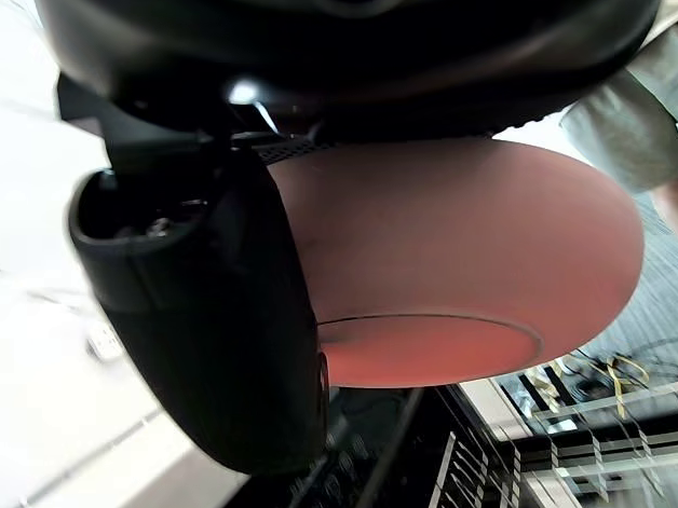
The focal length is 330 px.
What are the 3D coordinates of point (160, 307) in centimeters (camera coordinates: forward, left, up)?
(5.1, 2.8, -0.8)

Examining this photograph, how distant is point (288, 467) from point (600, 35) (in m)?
0.099

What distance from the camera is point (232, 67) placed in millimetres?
46

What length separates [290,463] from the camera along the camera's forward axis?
2.97 inches

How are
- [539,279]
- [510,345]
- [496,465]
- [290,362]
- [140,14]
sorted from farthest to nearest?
[496,465]
[510,345]
[539,279]
[290,362]
[140,14]

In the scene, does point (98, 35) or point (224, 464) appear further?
point (224, 464)

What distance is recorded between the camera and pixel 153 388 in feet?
0.199

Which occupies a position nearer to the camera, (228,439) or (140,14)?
(140,14)

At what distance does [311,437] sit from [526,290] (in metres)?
0.067

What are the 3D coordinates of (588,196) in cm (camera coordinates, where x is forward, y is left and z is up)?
(8.2, -6.4, 1.5)

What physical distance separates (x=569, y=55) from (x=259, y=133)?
0.165ft

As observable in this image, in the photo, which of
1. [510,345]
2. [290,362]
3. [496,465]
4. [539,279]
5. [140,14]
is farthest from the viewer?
[496,465]

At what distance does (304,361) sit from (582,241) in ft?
0.255

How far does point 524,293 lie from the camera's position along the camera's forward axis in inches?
3.47

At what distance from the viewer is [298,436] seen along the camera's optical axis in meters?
0.073

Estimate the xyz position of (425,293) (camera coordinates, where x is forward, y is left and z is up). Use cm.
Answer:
(8.3, -2.2, -1.0)

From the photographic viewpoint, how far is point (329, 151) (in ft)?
0.247

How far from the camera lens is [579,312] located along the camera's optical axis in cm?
9.5

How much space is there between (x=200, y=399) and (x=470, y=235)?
0.069 metres

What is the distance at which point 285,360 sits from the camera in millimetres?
65

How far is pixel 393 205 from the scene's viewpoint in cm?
7.7

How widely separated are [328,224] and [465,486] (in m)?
0.552
